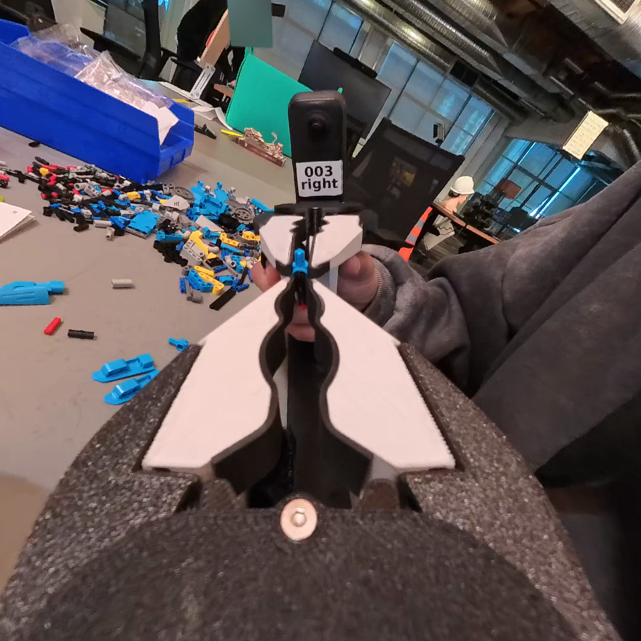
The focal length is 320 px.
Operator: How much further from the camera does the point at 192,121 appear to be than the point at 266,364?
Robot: Roughly 492 millimetres
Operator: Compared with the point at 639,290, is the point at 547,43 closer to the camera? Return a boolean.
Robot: False
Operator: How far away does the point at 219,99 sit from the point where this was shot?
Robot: Roughly 2683 millimetres
